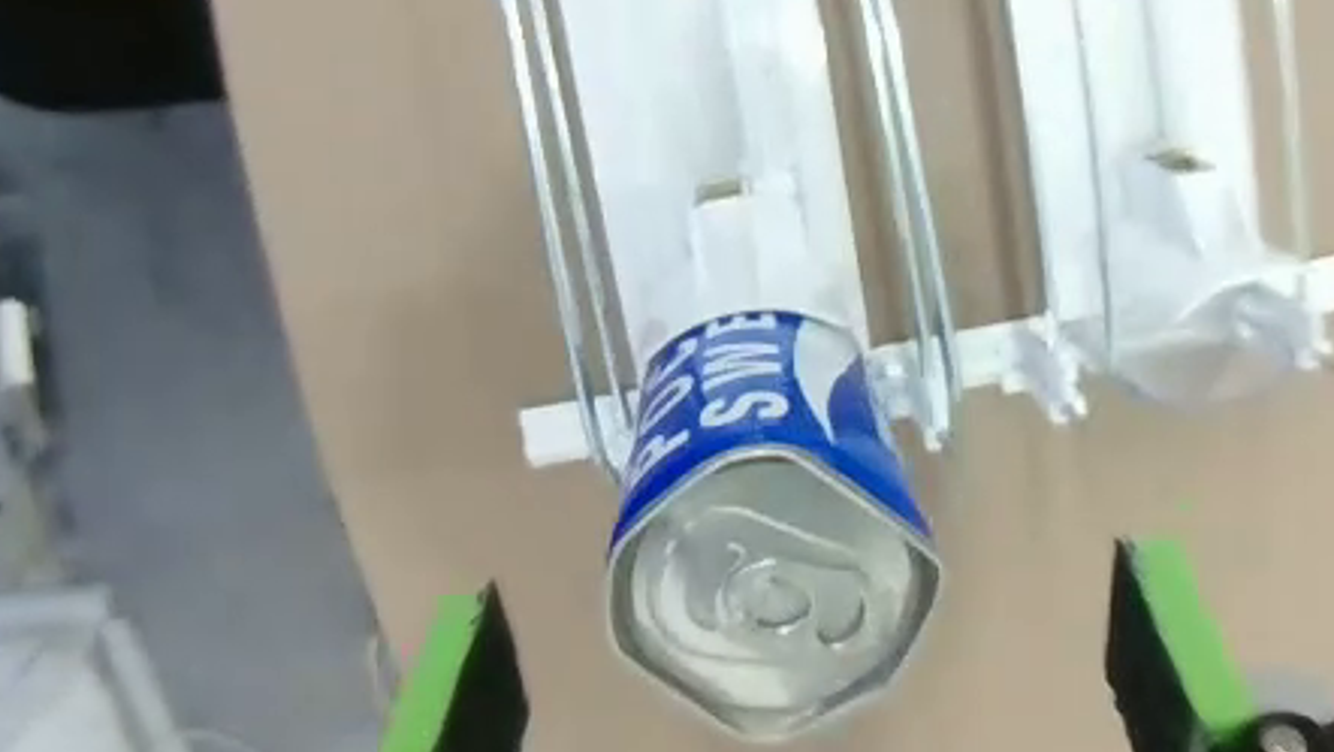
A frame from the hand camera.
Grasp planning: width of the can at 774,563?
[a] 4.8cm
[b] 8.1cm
a
